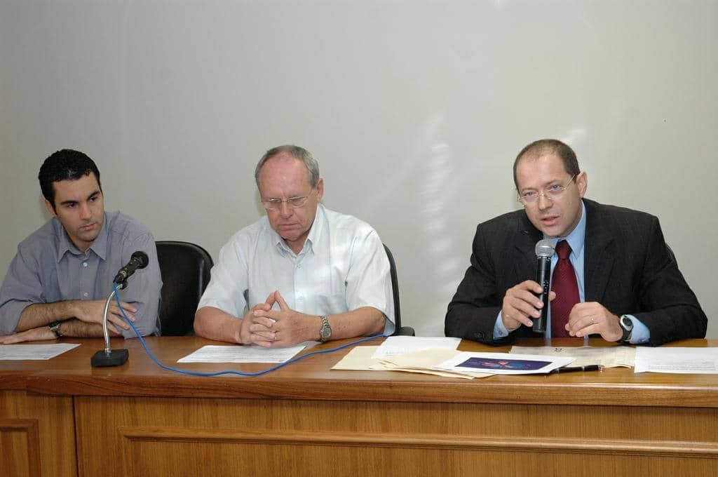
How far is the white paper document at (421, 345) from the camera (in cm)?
245.7
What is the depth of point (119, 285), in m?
2.361
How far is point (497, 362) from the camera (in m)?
2.092
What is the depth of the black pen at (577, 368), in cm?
200.4
